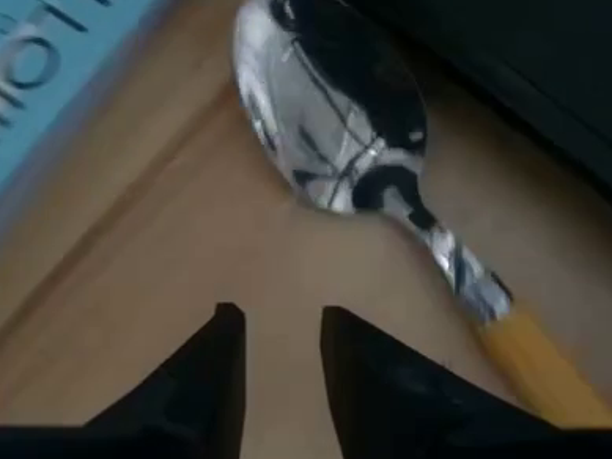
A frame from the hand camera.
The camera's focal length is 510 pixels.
Tell me the distance between the camera and the spot at (x=214, y=216). Measure in cm.
13.9 centimeters
I need the actual distance from the spot at (x=302, y=135) to the spoon at (x=342, y=106), not the on-screen one. Measure in cm.
1.3 centimeters
Find the depth of the spot at (x=609, y=279). Measure in cm.
15.1 centimeters
need distance the spot at (x=98, y=231) to the spot at (x=479, y=98)
Measure in cm.
10.9 centimeters
From the camera, how far is the spoon at (x=342, y=106)? Measure in cm.
13.5 centimeters
